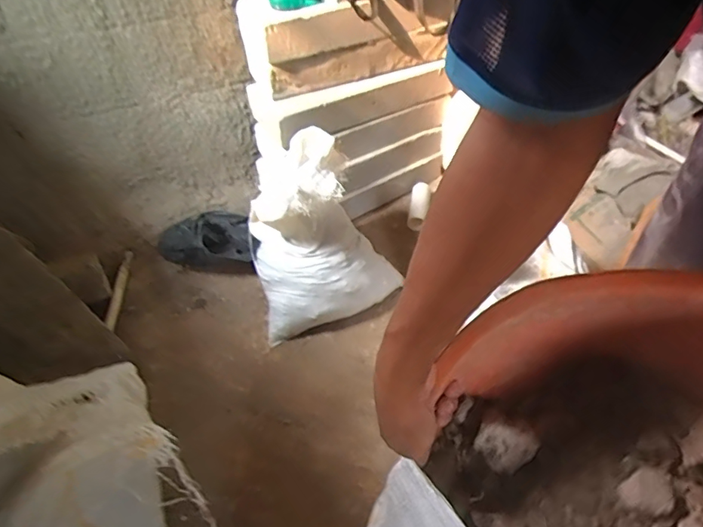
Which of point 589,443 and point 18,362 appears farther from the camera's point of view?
point 18,362

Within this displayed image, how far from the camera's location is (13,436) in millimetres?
571

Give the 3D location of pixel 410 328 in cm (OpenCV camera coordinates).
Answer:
(4.9, 5.4, 39.2)

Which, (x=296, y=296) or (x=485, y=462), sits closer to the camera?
(x=485, y=462)

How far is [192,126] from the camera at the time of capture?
4.223 feet

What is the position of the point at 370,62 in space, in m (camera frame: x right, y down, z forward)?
(0.048, -0.510, 1.207)

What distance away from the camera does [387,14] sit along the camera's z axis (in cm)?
114.7

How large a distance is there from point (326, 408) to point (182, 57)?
88.7 cm

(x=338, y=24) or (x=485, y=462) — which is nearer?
(x=485, y=462)

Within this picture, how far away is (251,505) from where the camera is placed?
0.89 metres

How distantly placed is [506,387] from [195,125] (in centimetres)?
109.3

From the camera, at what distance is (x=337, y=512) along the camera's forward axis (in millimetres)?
892

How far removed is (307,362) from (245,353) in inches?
5.82

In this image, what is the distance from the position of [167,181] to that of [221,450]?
759 mm

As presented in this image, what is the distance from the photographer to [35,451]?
57.6 cm

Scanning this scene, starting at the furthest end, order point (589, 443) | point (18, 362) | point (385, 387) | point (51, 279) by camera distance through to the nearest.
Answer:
1. point (51, 279)
2. point (18, 362)
3. point (589, 443)
4. point (385, 387)

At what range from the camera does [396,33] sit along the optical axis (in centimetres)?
118.6

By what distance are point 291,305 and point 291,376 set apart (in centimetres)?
16.3

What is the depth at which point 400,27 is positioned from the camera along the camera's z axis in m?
1.19

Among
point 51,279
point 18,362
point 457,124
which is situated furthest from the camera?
point 457,124

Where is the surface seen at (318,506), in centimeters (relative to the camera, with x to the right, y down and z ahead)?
(-6.2, 45.8, 89.8)

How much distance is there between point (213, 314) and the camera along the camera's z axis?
1.22 metres

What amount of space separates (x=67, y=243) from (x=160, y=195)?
269mm
